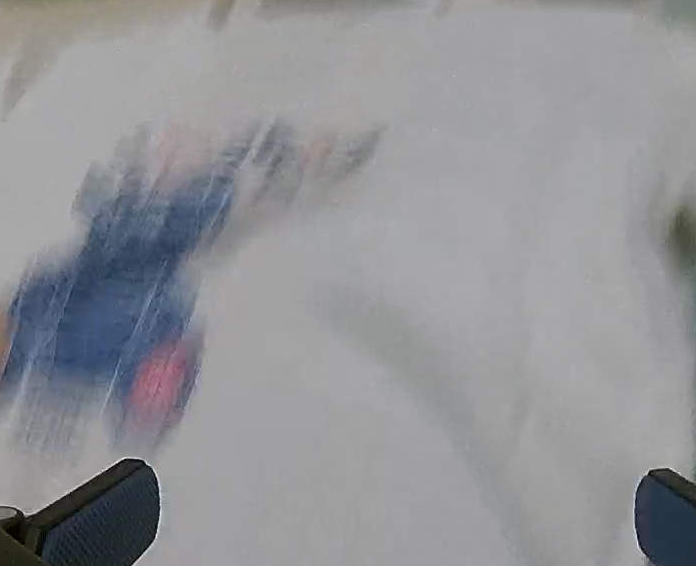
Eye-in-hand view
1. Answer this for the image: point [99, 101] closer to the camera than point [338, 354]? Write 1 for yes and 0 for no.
0
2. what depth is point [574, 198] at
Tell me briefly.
I'd say 260mm.
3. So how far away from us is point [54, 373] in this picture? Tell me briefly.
It's about 257mm away.
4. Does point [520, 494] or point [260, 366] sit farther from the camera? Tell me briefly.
Point [260, 366] is the farther one.
